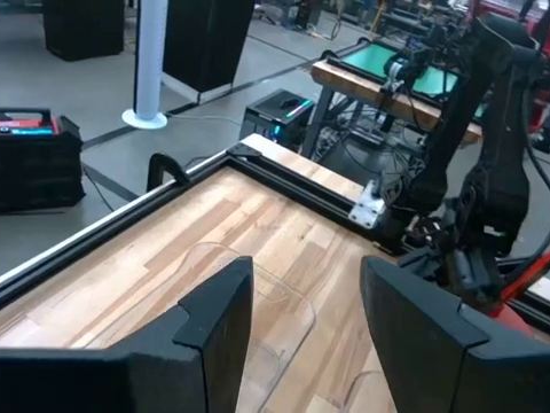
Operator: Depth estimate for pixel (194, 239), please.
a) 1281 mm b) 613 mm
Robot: b)
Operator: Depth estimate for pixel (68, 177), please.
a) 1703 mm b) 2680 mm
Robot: a)
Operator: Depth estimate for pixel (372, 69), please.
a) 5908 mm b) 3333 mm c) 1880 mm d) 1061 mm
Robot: c)
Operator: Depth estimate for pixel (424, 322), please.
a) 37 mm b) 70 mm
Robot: b)
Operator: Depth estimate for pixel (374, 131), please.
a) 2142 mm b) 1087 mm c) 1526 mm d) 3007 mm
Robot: d)
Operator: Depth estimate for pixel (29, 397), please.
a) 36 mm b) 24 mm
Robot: a)
